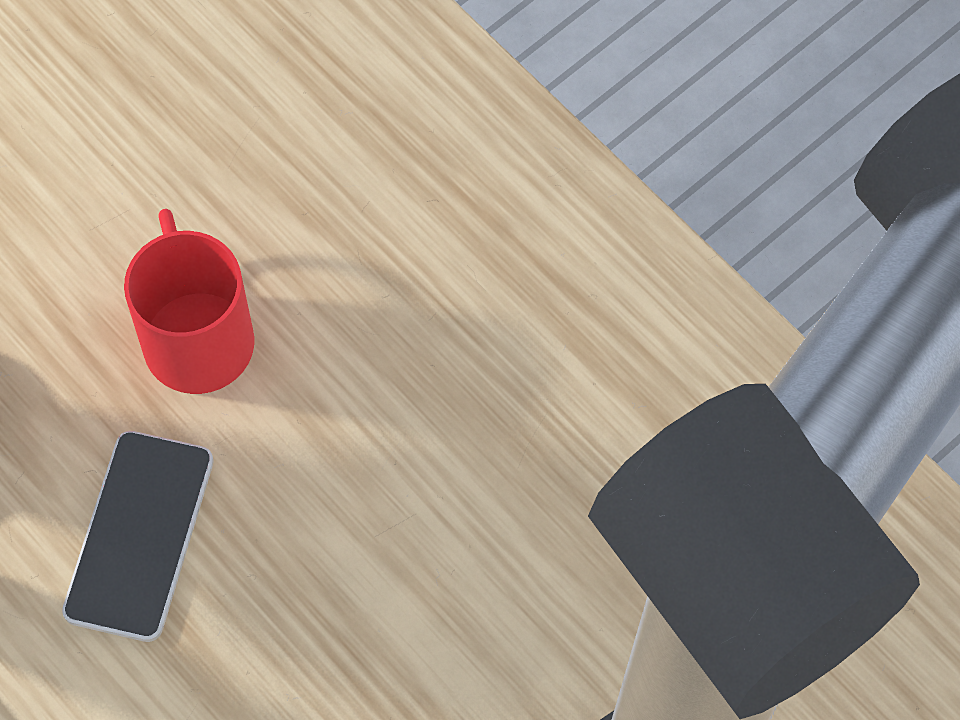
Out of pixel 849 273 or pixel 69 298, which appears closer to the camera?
pixel 69 298

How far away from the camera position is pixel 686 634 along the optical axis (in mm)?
1121

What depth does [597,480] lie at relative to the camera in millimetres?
1745

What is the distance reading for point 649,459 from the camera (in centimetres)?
111.6

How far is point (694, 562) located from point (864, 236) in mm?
1606

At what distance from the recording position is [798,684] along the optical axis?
1154 millimetres

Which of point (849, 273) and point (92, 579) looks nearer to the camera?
point (92, 579)

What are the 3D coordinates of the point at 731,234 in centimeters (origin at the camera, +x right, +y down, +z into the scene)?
(26.3, -13.1, 266.6)

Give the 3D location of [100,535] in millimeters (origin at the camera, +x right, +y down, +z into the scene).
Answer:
(-257, 119, 1723)

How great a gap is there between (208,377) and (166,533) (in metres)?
0.112

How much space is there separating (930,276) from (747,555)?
20.0 centimetres

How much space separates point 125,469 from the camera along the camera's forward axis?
174.2 cm

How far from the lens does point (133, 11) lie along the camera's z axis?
1900 mm

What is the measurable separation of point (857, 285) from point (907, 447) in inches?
3.72

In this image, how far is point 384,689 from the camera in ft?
5.532

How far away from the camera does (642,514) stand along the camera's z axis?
3.669 feet
